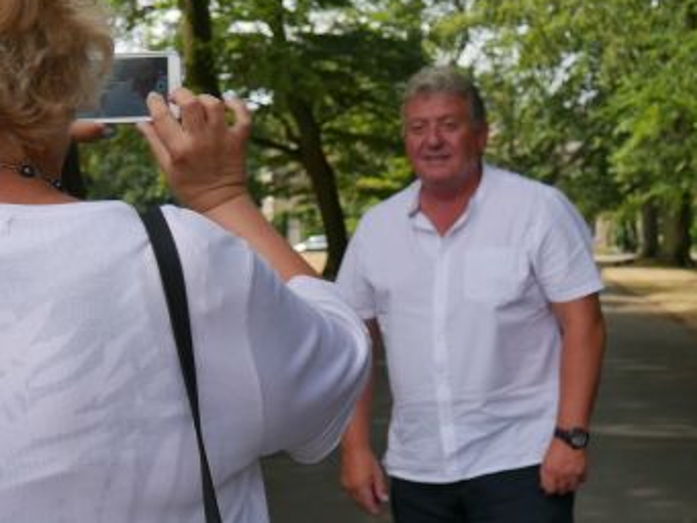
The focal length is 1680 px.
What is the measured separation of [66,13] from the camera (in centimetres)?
193

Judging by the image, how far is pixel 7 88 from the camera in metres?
1.88

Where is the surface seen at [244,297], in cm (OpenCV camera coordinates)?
(-11, 4, 186)

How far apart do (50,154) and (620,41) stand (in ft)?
103

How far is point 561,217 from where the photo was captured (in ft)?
15.1

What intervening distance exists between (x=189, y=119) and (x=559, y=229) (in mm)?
2566

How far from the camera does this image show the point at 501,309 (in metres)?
4.52

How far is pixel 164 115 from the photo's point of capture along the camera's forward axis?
6.95ft

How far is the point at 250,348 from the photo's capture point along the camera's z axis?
1.88 m

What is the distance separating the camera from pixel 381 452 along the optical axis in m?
11.5

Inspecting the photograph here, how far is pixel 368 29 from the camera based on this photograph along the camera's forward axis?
34.1 m

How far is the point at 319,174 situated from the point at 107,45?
33.2 metres

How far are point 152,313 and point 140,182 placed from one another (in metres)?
68.0

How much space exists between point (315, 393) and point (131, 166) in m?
58.2

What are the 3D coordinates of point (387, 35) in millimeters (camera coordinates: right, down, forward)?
(798, -4588, 34249)

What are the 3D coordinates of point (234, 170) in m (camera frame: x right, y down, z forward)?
(-0.14, -0.11, 2.12)

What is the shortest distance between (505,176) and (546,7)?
98.1ft

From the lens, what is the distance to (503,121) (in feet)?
144
